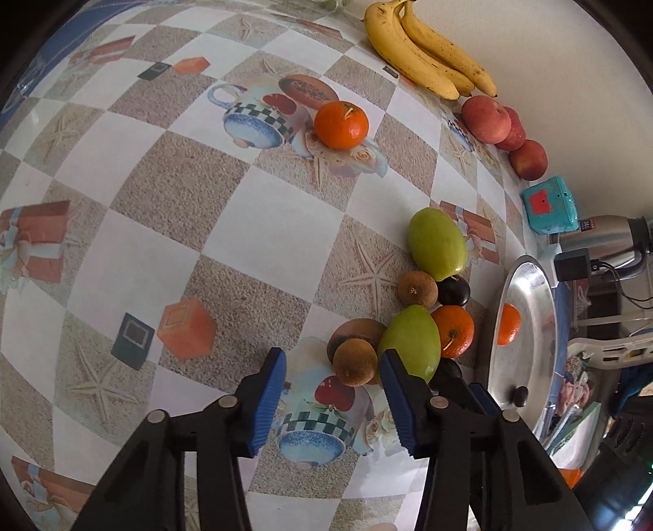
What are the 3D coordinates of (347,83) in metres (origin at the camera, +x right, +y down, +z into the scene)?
(0.015, -0.185, 0.172)

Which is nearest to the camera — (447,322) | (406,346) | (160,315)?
(160,315)

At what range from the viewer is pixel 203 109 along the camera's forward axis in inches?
4.74

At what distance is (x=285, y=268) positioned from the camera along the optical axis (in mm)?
135

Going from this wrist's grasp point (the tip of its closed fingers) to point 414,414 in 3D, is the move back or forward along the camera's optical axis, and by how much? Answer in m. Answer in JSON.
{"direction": "back", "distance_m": 0.058}

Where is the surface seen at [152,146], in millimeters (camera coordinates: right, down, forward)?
(-108, -86, 106)

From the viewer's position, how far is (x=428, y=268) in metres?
0.156

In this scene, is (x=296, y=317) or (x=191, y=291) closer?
(x=191, y=291)

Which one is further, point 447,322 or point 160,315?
point 447,322

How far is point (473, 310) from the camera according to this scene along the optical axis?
202 mm

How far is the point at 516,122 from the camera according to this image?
9.68 inches

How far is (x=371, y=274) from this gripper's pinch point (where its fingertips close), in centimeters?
5.8

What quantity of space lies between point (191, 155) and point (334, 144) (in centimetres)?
9.1

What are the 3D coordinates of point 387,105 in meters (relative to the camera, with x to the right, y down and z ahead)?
(0.053, -0.172, 0.187)

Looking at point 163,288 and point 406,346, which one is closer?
point 163,288

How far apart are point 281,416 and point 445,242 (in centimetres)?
14.3

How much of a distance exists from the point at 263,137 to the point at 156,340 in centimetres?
13.6

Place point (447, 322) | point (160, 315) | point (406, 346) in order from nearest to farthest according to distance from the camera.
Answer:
point (160, 315)
point (406, 346)
point (447, 322)

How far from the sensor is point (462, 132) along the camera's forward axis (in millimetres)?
244

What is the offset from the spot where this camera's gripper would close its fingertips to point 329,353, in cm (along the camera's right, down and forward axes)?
(0.0, 0.2, 1.0)

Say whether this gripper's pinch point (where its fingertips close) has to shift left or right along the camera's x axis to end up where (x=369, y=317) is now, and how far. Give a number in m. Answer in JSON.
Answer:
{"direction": "right", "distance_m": 0.025}

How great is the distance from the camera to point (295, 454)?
0.123 m

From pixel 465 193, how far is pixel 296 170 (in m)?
0.178

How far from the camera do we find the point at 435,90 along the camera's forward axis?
0.217 meters

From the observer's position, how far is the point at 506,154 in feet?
1.047

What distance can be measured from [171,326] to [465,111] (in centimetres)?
39.0

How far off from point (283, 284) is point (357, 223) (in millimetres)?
64
